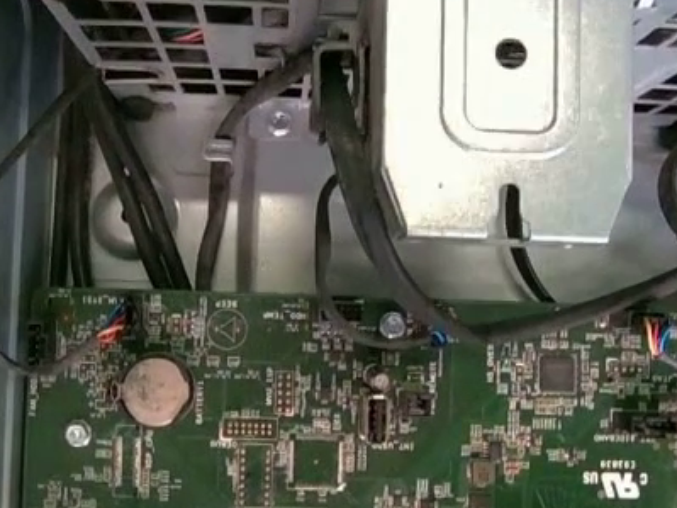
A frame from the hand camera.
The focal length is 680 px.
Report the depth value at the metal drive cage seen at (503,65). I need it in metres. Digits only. 0.133
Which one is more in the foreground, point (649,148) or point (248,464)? point (248,464)
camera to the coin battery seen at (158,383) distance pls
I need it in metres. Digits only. 0.194
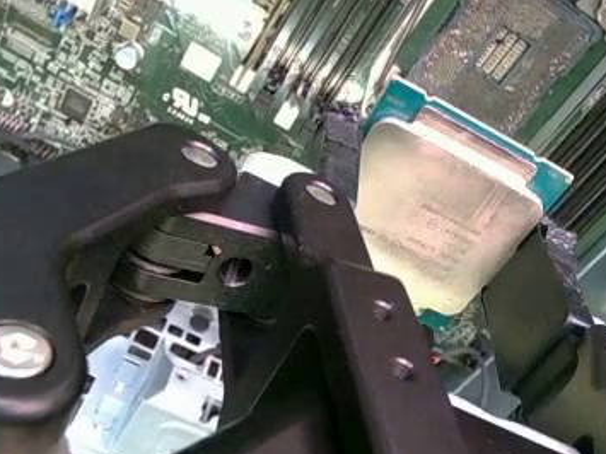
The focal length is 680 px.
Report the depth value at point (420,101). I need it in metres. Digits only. 0.135
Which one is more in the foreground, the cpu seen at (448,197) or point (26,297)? point (26,297)
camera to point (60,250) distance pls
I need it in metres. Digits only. 0.078
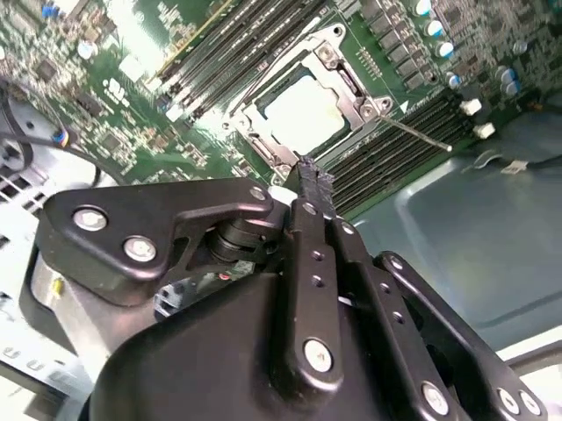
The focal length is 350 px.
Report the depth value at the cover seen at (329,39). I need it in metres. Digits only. 0.211
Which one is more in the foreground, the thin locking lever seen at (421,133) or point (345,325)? point (345,325)
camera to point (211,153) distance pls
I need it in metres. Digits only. 0.255
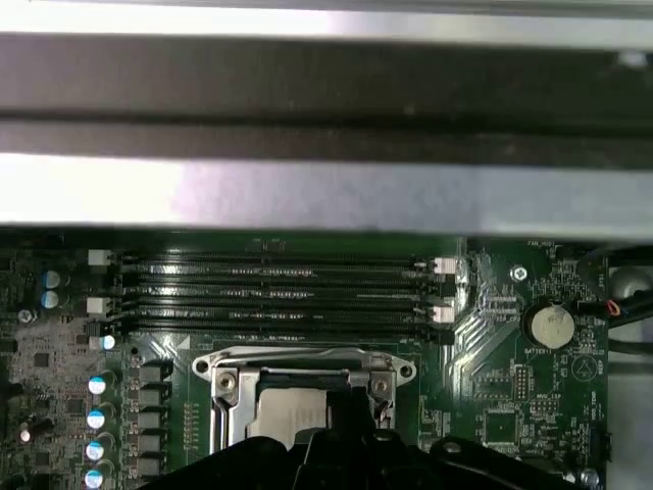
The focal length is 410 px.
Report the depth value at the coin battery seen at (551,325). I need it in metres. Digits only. 0.183
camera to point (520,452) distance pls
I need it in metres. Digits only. 0.188
